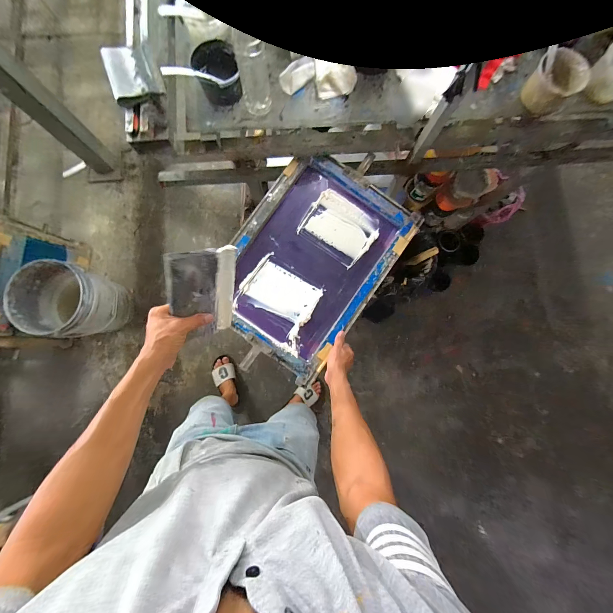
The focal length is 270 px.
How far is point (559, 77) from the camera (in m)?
0.60
